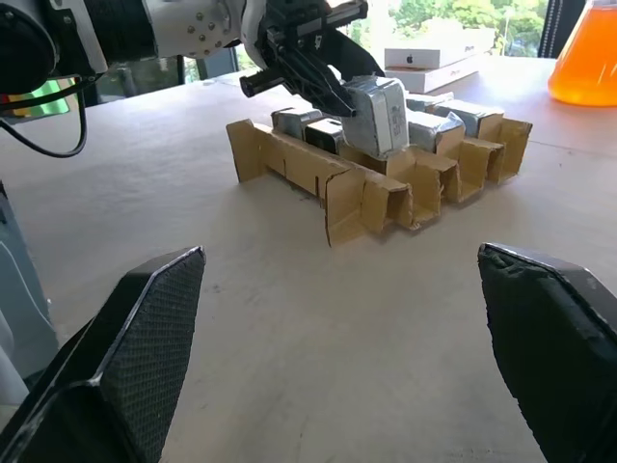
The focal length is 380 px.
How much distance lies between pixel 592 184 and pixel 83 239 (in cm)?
36.3

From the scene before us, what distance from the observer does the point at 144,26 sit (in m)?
0.28

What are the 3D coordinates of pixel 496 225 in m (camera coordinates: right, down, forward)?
(0.118, -0.002, 0.232)

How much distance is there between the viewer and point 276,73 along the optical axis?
281mm

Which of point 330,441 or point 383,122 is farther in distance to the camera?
point 383,122

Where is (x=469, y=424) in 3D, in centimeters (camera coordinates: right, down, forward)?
(5.8, 6.8, 13.1)

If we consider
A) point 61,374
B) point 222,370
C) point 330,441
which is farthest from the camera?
point 222,370

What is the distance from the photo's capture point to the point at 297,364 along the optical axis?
16.4cm

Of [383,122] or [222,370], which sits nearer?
[222,370]

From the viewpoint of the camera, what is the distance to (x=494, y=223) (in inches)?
9.23

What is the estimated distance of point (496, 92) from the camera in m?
0.50

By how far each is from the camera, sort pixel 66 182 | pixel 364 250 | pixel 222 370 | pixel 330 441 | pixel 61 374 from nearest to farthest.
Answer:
pixel 61 374, pixel 330 441, pixel 222 370, pixel 364 250, pixel 66 182

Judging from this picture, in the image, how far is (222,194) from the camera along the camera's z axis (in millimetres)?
322

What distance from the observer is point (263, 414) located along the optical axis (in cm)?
14.6

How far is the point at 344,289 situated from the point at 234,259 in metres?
0.08

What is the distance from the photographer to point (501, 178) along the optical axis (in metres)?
0.28

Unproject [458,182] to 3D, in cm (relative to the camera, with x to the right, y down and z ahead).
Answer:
(10.4, -3.1, 25.6)

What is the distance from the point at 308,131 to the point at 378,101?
8.4cm

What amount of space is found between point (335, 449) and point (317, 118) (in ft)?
0.83

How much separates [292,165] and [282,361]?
174 millimetres

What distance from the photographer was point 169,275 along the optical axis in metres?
0.08

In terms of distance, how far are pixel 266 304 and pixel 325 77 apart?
15.1cm

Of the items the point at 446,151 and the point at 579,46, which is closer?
the point at 446,151
